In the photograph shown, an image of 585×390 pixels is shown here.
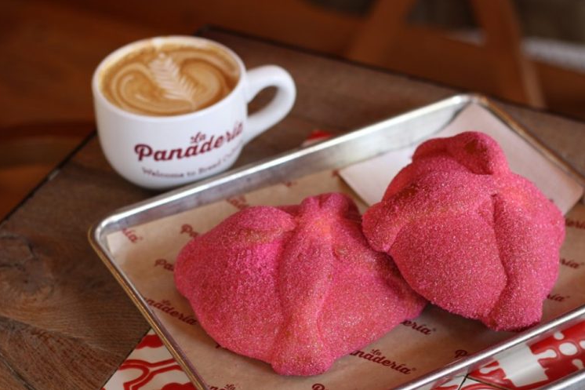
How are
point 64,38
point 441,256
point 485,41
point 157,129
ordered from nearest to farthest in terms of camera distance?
1. point 441,256
2. point 157,129
3. point 485,41
4. point 64,38

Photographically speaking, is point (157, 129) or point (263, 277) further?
point (157, 129)

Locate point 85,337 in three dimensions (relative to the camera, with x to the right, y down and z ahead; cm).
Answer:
(-15, 10, 58)

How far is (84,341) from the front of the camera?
0.58 meters

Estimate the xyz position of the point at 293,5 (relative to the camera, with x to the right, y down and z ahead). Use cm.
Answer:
(0, -40, 170)

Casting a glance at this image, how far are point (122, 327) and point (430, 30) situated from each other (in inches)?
46.2

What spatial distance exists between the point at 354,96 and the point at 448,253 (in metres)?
0.33

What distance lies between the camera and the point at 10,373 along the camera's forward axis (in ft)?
1.82

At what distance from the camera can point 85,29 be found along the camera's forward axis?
5.49 feet

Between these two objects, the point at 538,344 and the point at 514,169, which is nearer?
the point at 538,344

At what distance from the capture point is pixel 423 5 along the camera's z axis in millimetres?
1651

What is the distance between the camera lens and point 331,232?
0.54 m

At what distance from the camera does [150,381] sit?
21.6 inches

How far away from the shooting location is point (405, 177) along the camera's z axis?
580 millimetres

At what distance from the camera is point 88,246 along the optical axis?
66cm

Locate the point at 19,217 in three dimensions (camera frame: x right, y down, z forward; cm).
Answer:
(-23, 2, 69)

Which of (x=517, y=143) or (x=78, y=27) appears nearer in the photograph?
(x=517, y=143)

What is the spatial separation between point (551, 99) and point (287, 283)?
3.54 ft

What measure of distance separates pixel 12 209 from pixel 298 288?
313 millimetres

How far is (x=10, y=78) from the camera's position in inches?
60.6

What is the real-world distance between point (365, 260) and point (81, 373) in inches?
8.2

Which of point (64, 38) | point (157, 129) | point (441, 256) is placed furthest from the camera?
point (64, 38)

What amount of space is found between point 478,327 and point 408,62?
1072 millimetres
